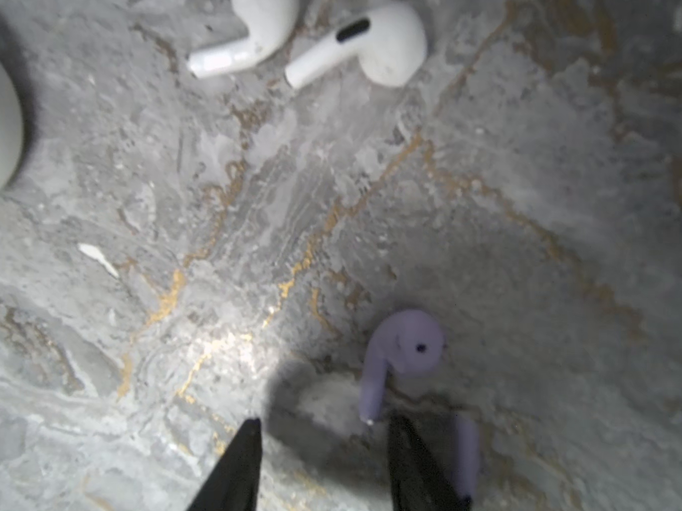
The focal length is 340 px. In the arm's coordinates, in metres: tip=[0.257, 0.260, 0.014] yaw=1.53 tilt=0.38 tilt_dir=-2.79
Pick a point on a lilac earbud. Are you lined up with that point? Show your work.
Lilac earbud: at (407, 341)
Spot straight below the gripper: (324, 425)
Offset right in the picture: about 0.023 m
Offset up in the picture: about 0.029 m
Picture right, in the arm's axes = (cos(yaw), sin(yaw)) = (cos(1.53), sin(1.53)) = (0.041, 0.999)
Picture up, in the arm's axes = (-sin(yaw), cos(yaw)) = (-0.999, 0.041)
Move = offset right * picture right + offset up * picture up = 0.023 * (0.041, 0.999) + 0.029 * (-0.999, 0.041) = (-0.028, 0.024) m
Goal = tip + move = (0.257, 0.260) + (-0.028, 0.024) = (0.229, 0.284) m
Length of the move = sqrt((-0.028)^2 + 0.024^2) = 0.037 m
Lined up (within 0.02 m)? 0.037 >= 0.02, so no
